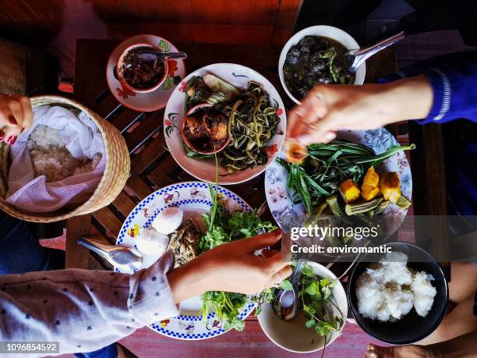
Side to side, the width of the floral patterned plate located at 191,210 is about 25.5 cm.
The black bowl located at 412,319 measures 15.8 cm across.
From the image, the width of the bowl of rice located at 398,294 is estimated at 16.0 cm.
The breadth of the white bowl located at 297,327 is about 14.1 cm.
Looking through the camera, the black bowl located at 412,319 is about 90.8 cm away.
